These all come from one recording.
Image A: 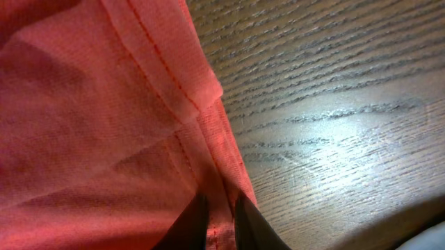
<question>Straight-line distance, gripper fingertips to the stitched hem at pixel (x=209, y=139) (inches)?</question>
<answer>It measures 1.2 inches.</answer>
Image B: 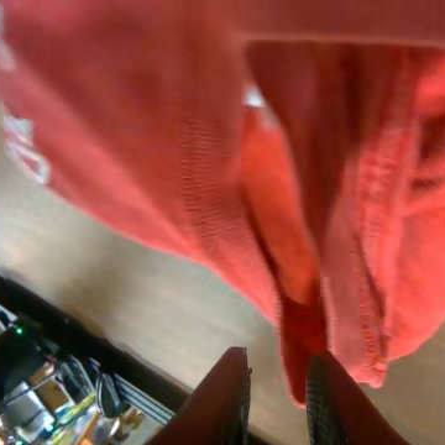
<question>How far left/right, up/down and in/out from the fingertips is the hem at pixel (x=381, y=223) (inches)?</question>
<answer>To get to the hem at pixel (x=381, y=223): 1.5 inches to the right, 0.4 inches up and 2.3 inches forward.</answer>
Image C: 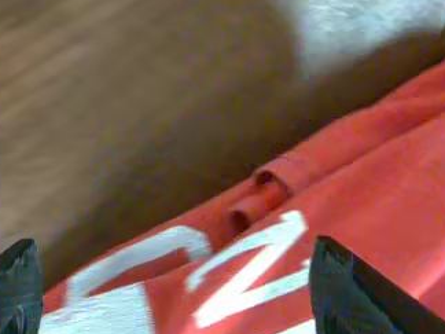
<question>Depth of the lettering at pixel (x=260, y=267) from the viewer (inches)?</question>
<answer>5.6 inches from the camera.</answer>
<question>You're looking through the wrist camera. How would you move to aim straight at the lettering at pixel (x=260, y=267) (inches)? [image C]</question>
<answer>Needs 1.1 inches to the right and 1.5 inches down to point at the lettering at pixel (x=260, y=267).</answer>
